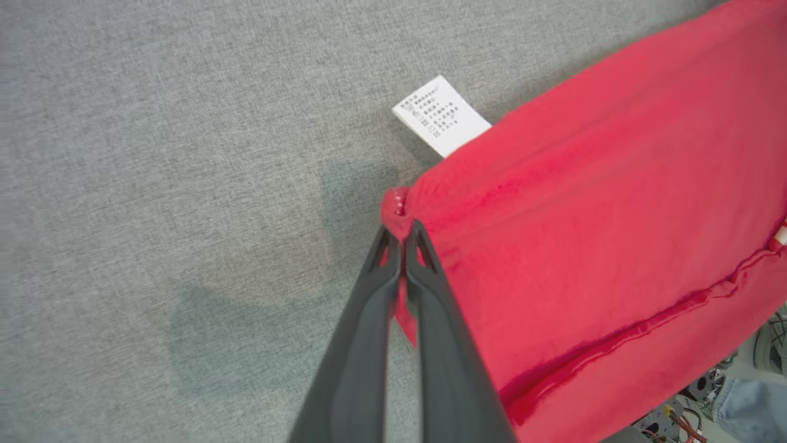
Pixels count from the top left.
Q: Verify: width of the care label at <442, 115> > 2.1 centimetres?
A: yes
